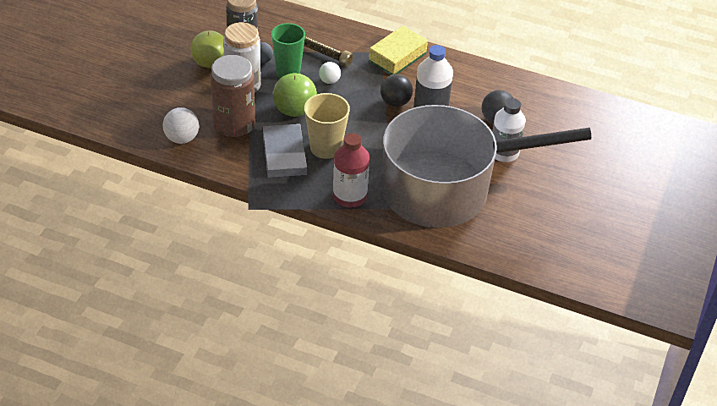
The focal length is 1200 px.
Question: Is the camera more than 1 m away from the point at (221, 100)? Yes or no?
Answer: Yes.

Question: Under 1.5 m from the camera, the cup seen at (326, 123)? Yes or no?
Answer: No.

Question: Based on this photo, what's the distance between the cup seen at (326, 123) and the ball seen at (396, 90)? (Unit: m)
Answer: 0.21 m.

